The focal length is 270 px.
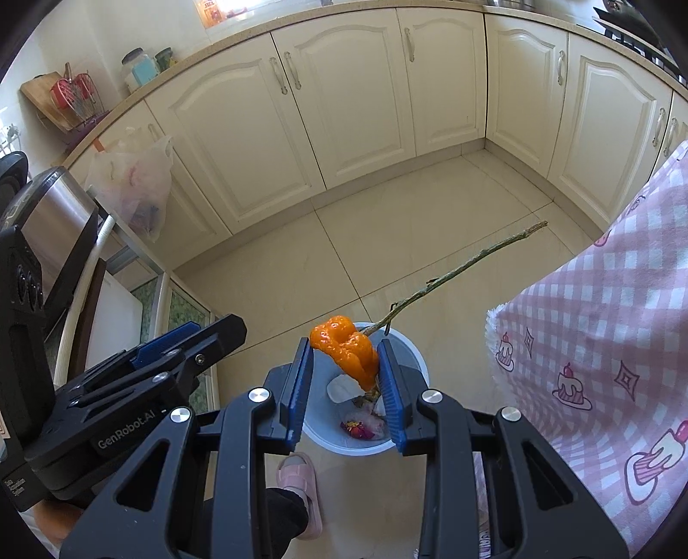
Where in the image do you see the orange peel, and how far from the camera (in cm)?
(347, 353), 10.7 cm

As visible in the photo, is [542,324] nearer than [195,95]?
Yes

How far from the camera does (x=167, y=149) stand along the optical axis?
1.968 ft

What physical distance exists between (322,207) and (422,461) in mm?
989

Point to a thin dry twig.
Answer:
[452, 274]

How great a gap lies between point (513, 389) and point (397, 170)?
3.316 ft

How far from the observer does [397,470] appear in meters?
0.52

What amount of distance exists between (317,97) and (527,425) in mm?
935

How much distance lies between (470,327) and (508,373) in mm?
419

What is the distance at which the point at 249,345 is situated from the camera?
2.688ft

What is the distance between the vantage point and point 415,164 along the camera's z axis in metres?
1.08

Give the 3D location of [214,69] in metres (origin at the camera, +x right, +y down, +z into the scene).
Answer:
(-0.375, -0.614, 0.519)

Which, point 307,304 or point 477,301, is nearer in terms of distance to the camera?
point 477,301

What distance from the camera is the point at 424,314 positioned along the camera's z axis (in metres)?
0.74

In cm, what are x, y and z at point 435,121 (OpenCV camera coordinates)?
(38.7, -66.7, 92.3)

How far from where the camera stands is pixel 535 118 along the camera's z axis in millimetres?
701

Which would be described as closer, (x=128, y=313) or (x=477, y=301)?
(x=128, y=313)

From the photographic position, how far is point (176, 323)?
57.9 centimetres

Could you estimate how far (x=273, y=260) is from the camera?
997 millimetres
